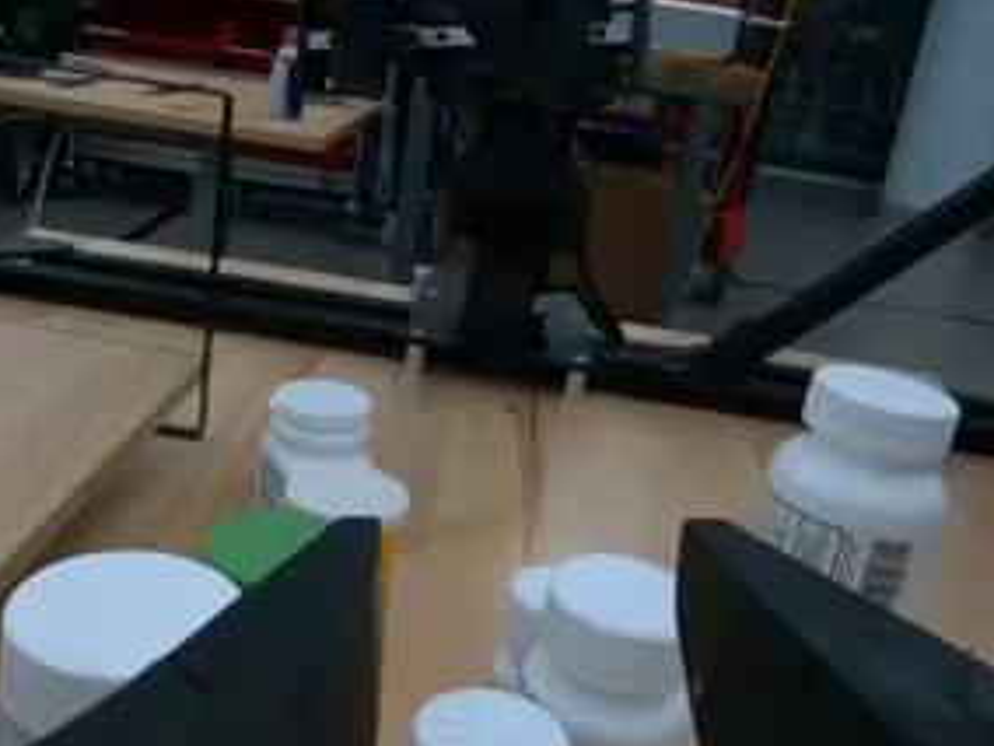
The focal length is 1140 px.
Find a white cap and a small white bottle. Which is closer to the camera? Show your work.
White cap: pixel (488, 737), depth ≈ 27.6 cm
Small white bottle: pixel (852, 509), depth ≈ 39.6 cm
Compare the depths: 27.6 < 39.6
Closer: white cap
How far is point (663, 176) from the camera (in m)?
2.490
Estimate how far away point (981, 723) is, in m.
0.066
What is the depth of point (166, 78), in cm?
227.4
